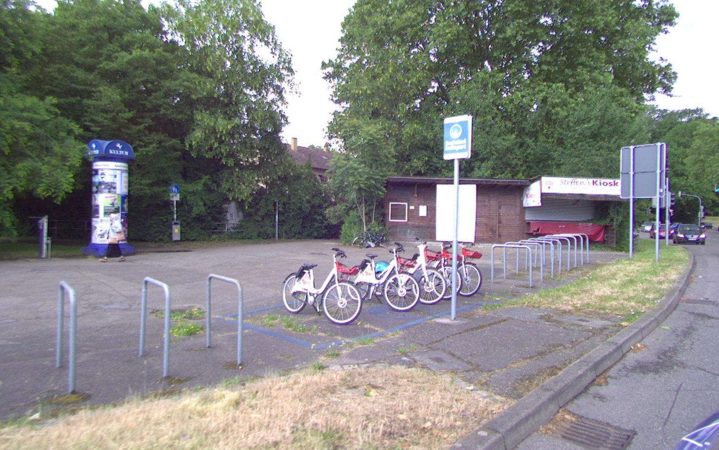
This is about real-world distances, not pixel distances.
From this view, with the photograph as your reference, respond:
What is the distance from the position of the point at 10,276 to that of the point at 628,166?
17982 mm

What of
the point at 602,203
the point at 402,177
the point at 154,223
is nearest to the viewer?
the point at 402,177

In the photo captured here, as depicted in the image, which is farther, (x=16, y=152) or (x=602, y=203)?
(x=602, y=203)

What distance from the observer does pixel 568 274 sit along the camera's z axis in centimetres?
1182

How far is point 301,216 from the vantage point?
28134 mm

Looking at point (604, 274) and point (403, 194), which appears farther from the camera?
point (403, 194)

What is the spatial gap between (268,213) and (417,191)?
34.6ft

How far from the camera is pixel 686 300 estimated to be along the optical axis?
8.68 meters

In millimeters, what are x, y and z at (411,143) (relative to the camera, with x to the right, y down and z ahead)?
(2352, -3603, 21029)

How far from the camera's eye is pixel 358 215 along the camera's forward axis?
20649 millimetres

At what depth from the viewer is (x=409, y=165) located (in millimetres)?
22744

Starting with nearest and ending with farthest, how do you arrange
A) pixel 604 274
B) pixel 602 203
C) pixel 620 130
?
pixel 604 274 → pixel 602 203 → pixel 620 130

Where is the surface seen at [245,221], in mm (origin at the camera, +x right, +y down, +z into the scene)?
(-6474, -199, 25559)

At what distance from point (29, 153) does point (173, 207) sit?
7536 millimetres

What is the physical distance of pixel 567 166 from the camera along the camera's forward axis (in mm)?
19850

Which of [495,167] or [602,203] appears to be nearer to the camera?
[602,203]

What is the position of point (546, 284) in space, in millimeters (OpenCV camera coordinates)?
(4101, 1247, 10431)

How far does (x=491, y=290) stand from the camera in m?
9.81

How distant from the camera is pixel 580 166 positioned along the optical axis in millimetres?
20660

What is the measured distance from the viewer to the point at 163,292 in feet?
30.5

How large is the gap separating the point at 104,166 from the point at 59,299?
9234 mm

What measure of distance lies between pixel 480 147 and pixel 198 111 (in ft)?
42.2

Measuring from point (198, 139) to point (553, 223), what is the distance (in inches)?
609
